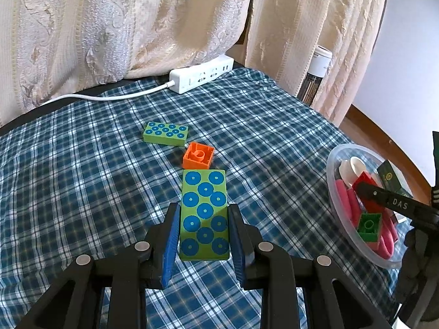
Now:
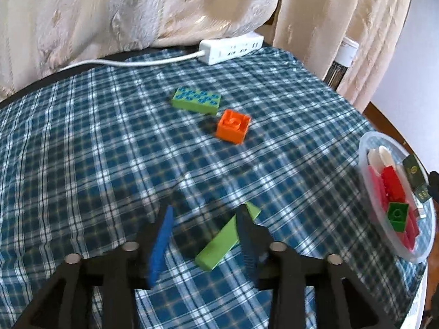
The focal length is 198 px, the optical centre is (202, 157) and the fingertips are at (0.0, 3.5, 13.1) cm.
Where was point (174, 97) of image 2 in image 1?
[144, 132]
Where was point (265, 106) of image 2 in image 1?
[232, 133]
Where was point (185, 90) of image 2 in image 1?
[155, 124]
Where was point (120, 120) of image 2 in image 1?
[97, 156]
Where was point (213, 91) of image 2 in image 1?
[182, 121]
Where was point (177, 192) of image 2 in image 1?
[148, 222]
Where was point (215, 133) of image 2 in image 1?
[182, 165]
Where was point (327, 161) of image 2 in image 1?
[294, 180]
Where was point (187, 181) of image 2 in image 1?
[157, 212]
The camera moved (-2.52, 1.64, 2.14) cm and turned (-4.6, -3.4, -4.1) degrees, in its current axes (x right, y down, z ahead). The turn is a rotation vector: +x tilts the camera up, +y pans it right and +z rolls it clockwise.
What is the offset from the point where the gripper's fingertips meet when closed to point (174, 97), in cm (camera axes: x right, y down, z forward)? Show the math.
In image 1: (144, 132)
Lens distortion: small
Without the rotation = (144, 132) rotated by (4.6, 3.4, 4.1) degrees = (158, 112)
Shift in x = 158 - 174 = -16 px
Pixels from centre = 158 - 202 = -44 px
Depth = (focal length · move right - pixels from centre · move ahead) / shift = (198 · (-2.52) - (-44) · 2.14) / (-16) = (-498.96 - (-94.16)) / (-16) = -404.8 / (-16) = 25.3 cm
Right of the camera ≈ -3.8 cm
Down from the camera ≈ -8.0 cm
From the fingertips = (right, down, depth) - fingertips = (-3.8, -8.0, 25.3) - (0.0, 3.5, 13.1) = (-3.8, -11.5, 12.2) cm
Is that point where the fingertips would close? no
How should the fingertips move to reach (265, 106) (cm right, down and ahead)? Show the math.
In image 1: (232, 133)
Lens distortion: too large to triangulate
Depth by eye ≈ 27.7 cm
Right of the camera ≈ 9.2 cm
Down from the camera ≈ -7.5 cm
From the fingertips = (right, down, depth) - fingertips = (9.2, -7.5, 27.7) - (0.0, 3.5, 13.1) = (9.2, -11.0, 14.6) cm
Is that point where the fingertips would close? no
